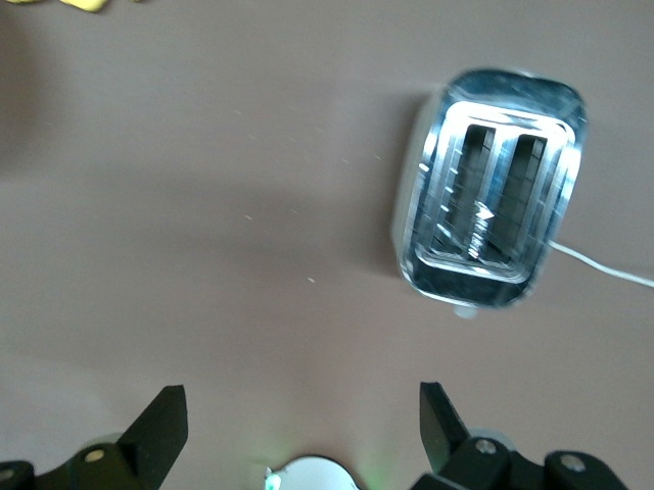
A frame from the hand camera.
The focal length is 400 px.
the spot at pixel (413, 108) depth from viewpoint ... 56.1 centimetres.
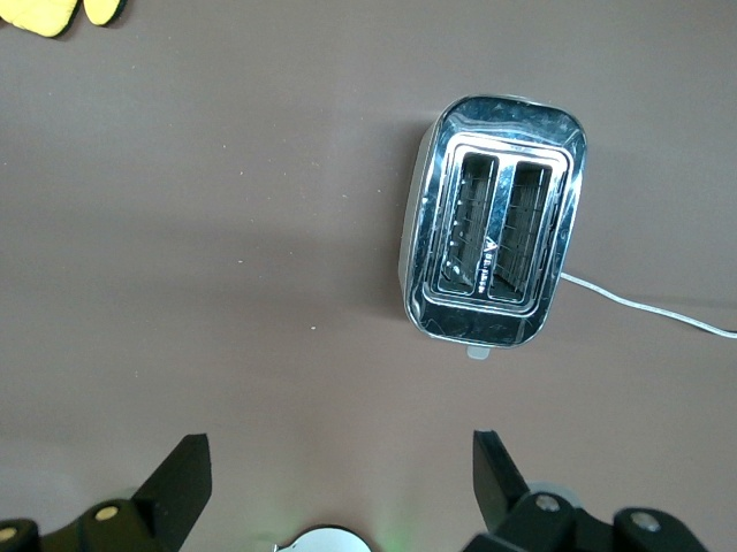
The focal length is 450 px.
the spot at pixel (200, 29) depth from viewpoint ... 56.7 centimetres.
